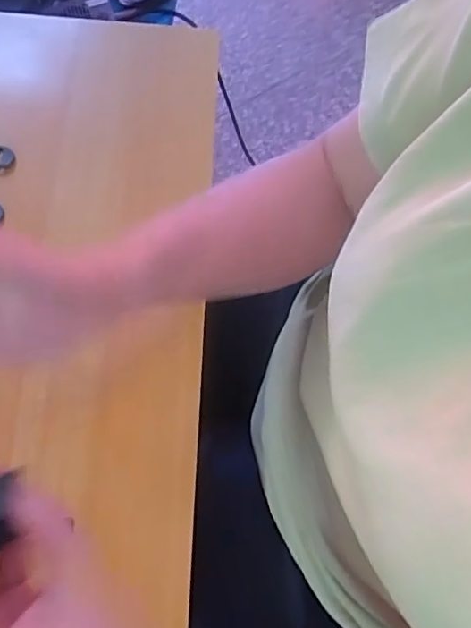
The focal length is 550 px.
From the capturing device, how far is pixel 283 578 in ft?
1.450

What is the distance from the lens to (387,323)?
9.64 inches

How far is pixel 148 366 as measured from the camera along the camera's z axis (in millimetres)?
397

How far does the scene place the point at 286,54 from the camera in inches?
52.46

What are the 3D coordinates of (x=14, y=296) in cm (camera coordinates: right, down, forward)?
(-9.1, -0.8, 22.0)

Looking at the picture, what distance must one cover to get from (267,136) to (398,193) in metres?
0.961

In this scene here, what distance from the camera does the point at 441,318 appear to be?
0.774ft

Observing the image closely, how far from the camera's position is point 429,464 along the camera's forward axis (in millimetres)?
224

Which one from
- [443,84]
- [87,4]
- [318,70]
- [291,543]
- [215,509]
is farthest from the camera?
[318,70]

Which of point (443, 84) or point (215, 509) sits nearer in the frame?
point (443, 84)

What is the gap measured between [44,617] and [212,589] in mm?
241

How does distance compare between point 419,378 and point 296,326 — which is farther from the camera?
point 296,326

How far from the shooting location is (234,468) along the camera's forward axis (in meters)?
0.471

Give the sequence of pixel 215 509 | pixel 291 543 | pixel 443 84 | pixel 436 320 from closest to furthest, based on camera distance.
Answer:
pixel 436 320 → pixel 443 84 → pixel 291 543 → pixel 215 509

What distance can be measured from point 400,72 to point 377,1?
1647 millimetres

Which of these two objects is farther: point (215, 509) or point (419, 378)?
point (215, 509)

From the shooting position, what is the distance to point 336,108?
1.270 meters

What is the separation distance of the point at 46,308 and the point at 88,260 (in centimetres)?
4.9

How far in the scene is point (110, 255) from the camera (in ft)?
0.932

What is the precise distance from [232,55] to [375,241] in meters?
1.162

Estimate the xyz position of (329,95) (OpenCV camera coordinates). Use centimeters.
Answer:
(22.2, -52.3, 128.5)

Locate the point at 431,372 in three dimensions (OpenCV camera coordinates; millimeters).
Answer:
(79, 23, 236)

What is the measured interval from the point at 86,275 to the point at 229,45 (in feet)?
3.957
